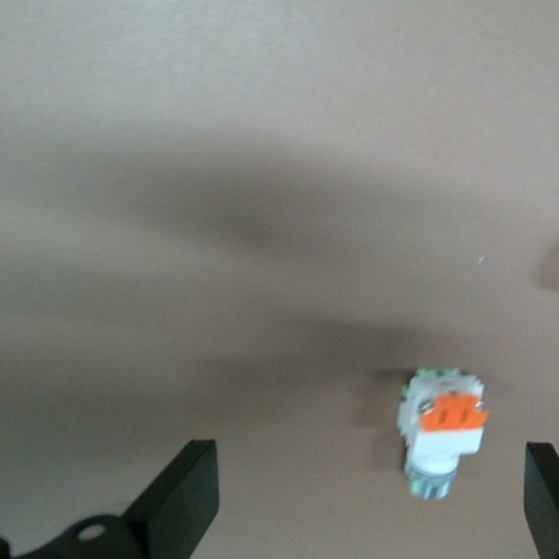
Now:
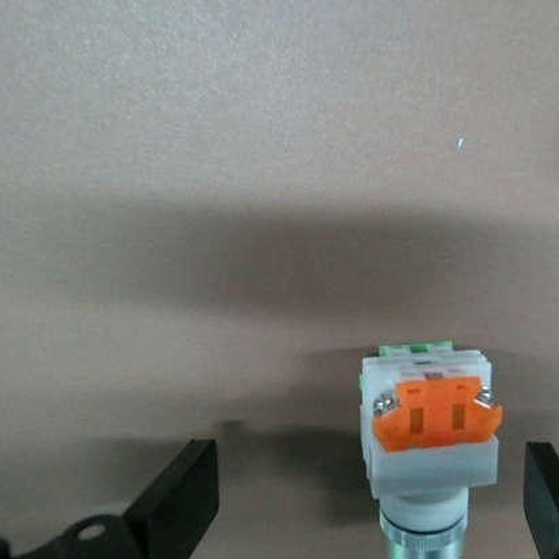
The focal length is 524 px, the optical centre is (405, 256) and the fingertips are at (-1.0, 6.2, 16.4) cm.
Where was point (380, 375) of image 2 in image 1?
[422, 388]
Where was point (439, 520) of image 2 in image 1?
[442, 471]
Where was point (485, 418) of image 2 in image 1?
[478, 417]
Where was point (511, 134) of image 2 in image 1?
[509, 253]
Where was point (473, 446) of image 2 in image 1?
[469, 431]
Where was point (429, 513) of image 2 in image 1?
[437, 467]
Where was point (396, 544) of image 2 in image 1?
[414, 482]
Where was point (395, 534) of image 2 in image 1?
[415, 476]
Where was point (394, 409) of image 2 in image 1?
[432, 410]
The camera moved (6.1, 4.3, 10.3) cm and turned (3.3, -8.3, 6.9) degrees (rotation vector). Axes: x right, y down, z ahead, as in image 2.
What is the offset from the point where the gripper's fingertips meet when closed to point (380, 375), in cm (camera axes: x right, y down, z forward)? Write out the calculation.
Match in image 1: (422, 388)
Lens distortion: small
Without the rotation = (422, 388) rotated by (-3.3, 8.3, -6.9) degrees = (518, 415)
Disparity in x = 518 - 380 = 138 px
Pixels from centre = 518 - 405 = 113 px
Depth = (focal length × move right - pixels from centre × move ahead) / disparity = (524 × 6.1 - 113 × 10.3) / 138 = (3196.4 - 1163.9) / 138 = 2032.5 / 138 = 14.7 cm
Right of the camera = (x - centre x) × depth / focal length = (380 - 405) × 14.7 / 524 = -0.7 cm
Down from the camera = (y - centre y) × depth / focal length = (375 - 256) × 14.7 / 524 = 3.3 cm
From the fingertips = (right, down, depth) - fingertips = (-0.7, 3.3, 14.7) - (-1.0, 6.2, 16.4) = (0.3, -2.9, -1.7) cm
Between the fingers? no
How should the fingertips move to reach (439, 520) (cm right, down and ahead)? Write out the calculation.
Match in image 1: (442, 471)
Lens distortion: small
Without the rotation = (442, 471) rotated by (-3.3, 8.3, -6.9) degrees = (551, 502)
Disparity in x = 551 - 439 = 112 px
Pixels from centre = 551 - 405 = 146 px
Depth = (focal length × move right - pixels from centre × move ahead) / disparity = (524 × 6.1 - 146 × 10.3) / 112 = (3196.4 - 1503.8) / 112 = 1692.6 / 112 = 15.1 cm
Right of the camera = (x - centre x) × depth / focal length = (439 - 405) × 15.1 / 524 = 1.0 cm
Down from the camera = (y - centre y) × depth / focal length = (520 - 256) × 15.1 / 524 = 7.6 cm
From the fingertips = (right, down, depth) - fingertips = (1.0, 7.6, 15.1) - (-1.0, 6.2, 16.4) = (2.0, 1.4, -1.3) cm
Between the fingers? maybe
